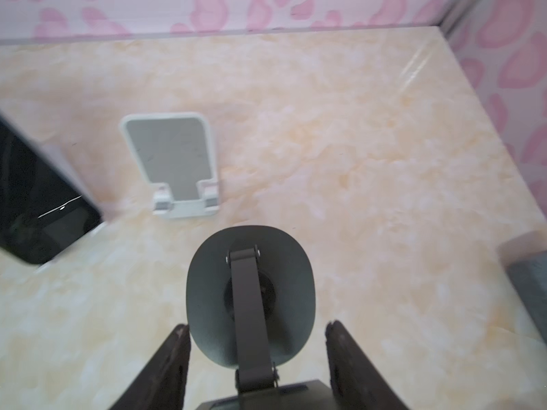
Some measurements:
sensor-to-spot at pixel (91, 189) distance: 9 inches
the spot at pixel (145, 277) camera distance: 9 inches
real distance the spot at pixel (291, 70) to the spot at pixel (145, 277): 12 inches
